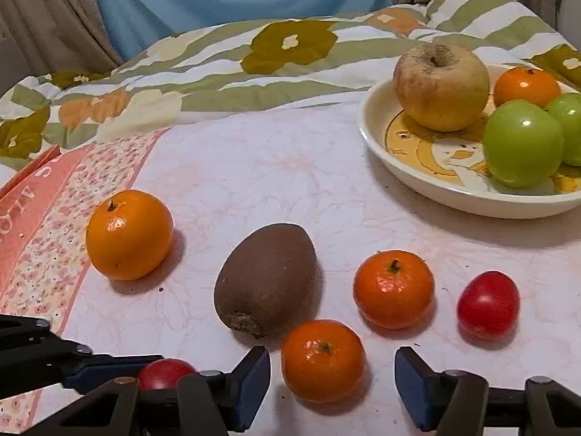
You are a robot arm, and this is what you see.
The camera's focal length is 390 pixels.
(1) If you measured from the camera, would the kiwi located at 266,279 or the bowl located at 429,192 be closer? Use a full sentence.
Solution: Between the bowl located at 429,192 and the kiwi located at 266,279, the nearer to the camera turns out to be the kiwi.
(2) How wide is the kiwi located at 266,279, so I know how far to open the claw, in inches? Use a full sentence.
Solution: To grasp the kiwi located at 266,279, the gripper must open about 2.4 in.
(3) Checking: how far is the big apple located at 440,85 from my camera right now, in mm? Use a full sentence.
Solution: The estimated depth of the big apple located at 440,85 from the camera is 241 mm.
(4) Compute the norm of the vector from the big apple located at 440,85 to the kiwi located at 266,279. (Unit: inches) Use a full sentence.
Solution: The estimated distance from the kiwi located at 266,279 to the big apple located at 440,85 is 7.0 in.
